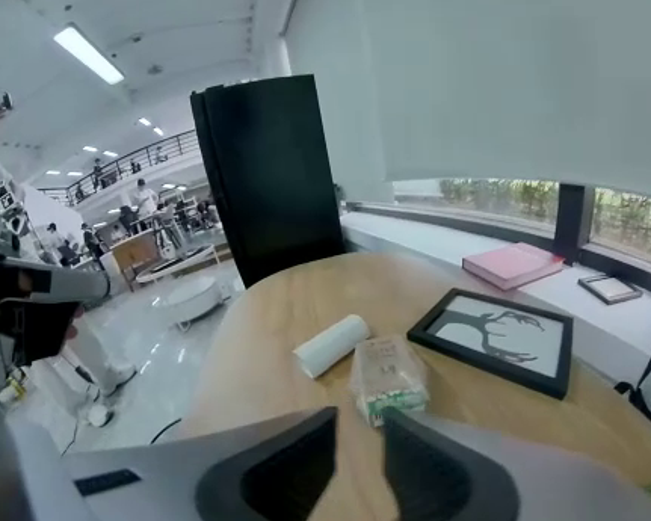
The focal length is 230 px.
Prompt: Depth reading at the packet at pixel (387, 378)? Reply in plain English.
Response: 200mm or so.

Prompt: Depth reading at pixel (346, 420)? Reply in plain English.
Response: 197mm or so.

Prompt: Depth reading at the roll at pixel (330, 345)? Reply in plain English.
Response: 280mm or so.

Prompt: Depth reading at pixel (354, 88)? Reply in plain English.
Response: 1186mm or so.

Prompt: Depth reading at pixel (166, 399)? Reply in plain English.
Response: 868mm or so.

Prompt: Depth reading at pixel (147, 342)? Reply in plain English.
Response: 1456mm or so.

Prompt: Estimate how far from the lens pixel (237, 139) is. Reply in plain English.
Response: It's 683mm away.

